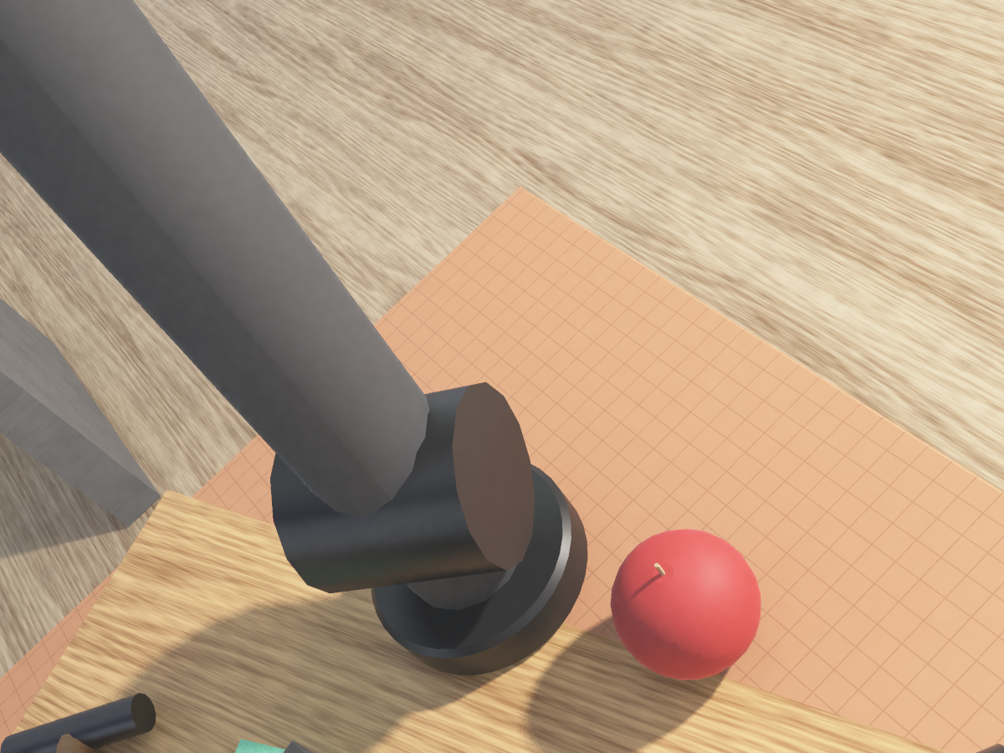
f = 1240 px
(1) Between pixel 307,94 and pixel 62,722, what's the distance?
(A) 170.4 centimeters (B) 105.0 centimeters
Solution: A
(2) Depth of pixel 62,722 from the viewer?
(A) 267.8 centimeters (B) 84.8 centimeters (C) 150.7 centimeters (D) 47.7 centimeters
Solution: B
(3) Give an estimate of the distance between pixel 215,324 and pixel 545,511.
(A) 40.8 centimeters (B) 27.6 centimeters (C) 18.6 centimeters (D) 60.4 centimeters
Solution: B
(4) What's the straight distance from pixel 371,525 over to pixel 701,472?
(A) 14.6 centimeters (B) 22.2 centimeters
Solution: B
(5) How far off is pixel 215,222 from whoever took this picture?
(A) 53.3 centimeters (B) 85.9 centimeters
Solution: A
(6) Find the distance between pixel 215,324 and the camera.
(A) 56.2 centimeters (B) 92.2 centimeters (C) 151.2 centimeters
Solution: A
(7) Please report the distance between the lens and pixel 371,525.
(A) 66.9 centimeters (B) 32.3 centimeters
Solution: A
